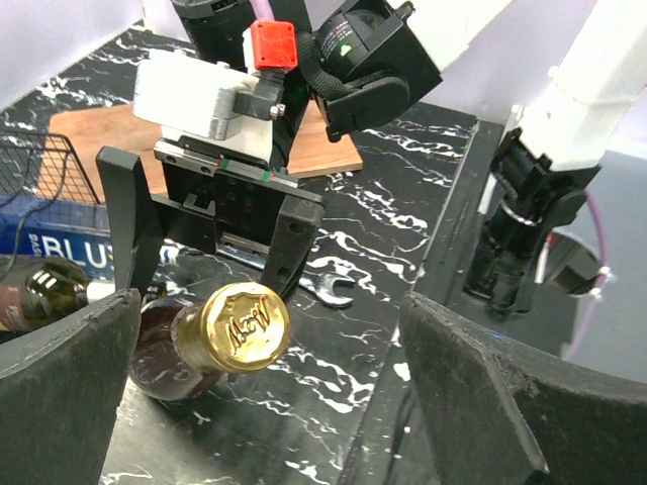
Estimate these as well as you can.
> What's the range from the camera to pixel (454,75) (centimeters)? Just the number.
73
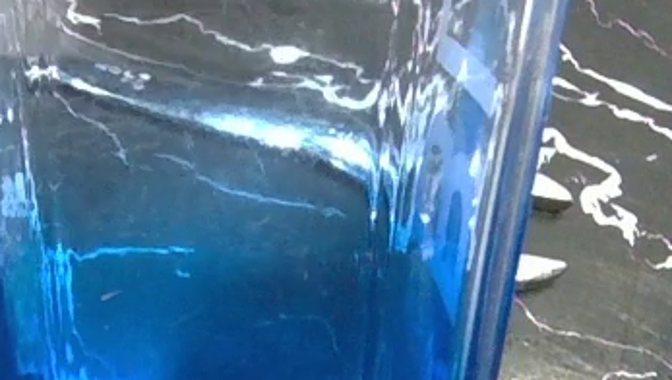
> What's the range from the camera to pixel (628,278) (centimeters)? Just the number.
29
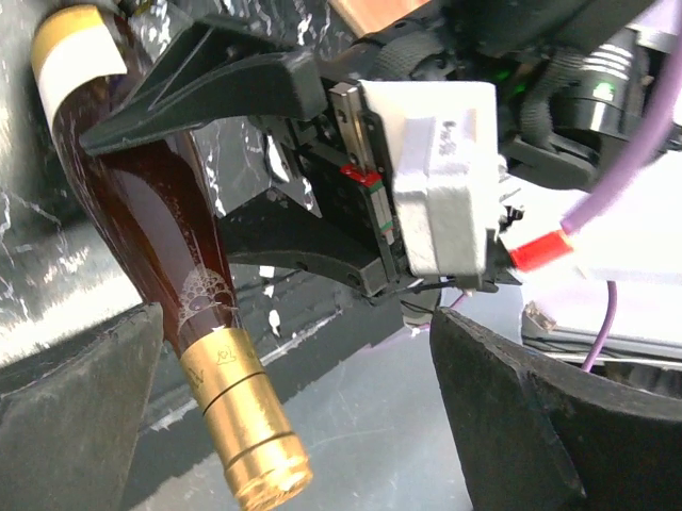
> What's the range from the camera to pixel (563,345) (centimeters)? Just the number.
80
